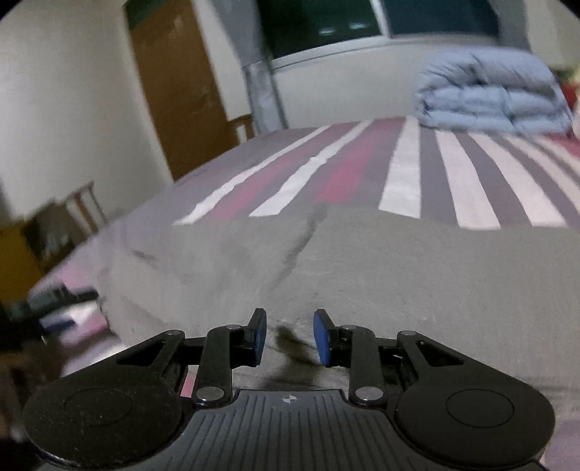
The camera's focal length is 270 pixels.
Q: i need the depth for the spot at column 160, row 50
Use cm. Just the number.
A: 158
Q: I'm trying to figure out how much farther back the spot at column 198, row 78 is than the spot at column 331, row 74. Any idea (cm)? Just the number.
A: 25
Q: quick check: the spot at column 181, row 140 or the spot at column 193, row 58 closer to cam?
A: spot at column 193, row 58
